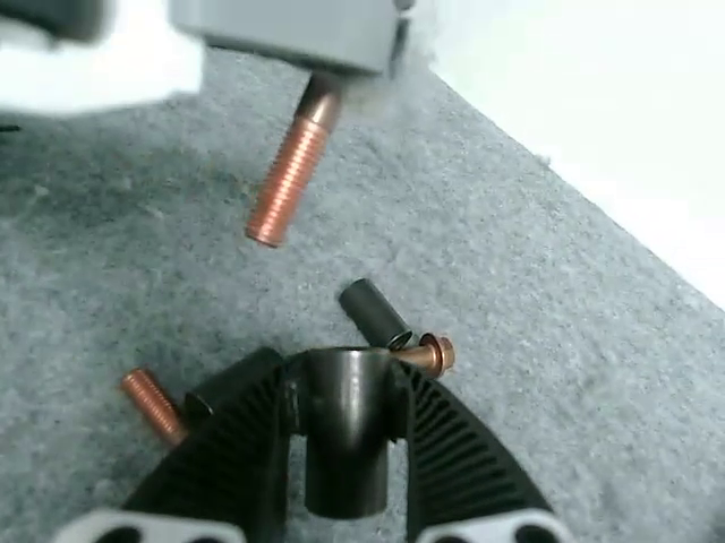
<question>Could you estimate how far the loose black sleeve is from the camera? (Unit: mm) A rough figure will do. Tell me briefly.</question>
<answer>Around 227mm.</answer>
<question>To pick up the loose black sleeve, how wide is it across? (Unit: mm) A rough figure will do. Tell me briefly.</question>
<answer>18mm wide.</answer>
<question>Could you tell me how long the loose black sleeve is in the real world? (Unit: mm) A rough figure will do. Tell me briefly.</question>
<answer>About 36mm.</answer>
